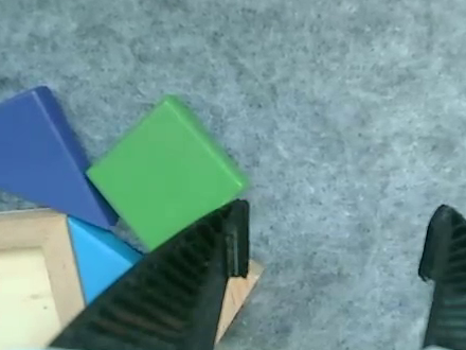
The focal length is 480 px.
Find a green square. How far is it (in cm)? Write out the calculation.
Pixel: (166, 172)
Edge pixels: (119, 214), (211, 139)
Size in pixels = √((211 - 119)² + (214 - 139)²) = 119 px
True size ≈ 3.5 cm
Depth = focal length × true size / size in pixels = 480 × 3.5 / 119 = 14.1 cm
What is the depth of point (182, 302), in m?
0.090
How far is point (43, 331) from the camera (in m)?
0.161
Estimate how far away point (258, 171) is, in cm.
14.8
